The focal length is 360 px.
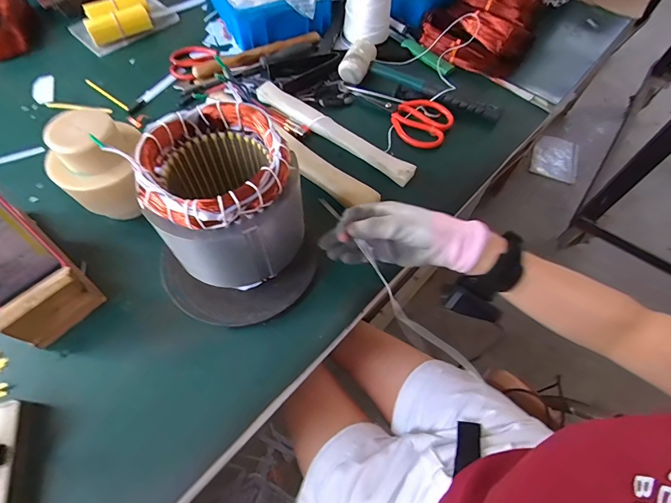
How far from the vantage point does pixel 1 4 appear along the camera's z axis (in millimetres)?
661

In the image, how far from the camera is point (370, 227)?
0.380 meters

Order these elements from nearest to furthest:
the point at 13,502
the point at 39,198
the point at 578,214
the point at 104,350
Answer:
the point at 13,502
the point at 104,350
the point at 39,198
the point at 578,214

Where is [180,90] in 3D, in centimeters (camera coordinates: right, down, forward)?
(-26.7, -27.7, 61.6)

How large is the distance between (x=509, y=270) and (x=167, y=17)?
2.550 feet

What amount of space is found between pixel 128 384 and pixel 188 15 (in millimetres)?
700

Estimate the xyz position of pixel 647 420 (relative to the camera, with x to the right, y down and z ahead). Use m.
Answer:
(0.222, 0.121, 0.255)

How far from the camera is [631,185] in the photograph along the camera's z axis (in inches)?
40.18

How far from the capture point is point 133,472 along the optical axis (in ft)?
1.251

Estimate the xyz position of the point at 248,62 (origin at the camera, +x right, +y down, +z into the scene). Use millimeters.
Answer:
(-158, -343, 649)

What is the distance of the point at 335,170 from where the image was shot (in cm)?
51.5

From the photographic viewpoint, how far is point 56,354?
0.404 meters

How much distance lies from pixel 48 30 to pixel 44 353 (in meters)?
0.670

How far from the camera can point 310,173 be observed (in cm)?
51.6

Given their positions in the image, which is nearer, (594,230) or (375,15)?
(375,15)

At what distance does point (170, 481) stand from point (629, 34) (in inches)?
88.80

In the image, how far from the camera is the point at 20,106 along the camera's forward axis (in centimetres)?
58.9

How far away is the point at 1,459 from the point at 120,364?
0.118 metres

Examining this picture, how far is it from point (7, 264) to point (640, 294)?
183.8 centimetres

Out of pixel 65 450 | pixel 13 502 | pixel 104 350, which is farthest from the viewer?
pixel 104 350

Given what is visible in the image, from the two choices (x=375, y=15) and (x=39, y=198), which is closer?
(x=39, y=198)

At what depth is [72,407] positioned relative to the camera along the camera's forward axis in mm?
381

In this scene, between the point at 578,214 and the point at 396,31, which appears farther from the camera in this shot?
the point at 578,214
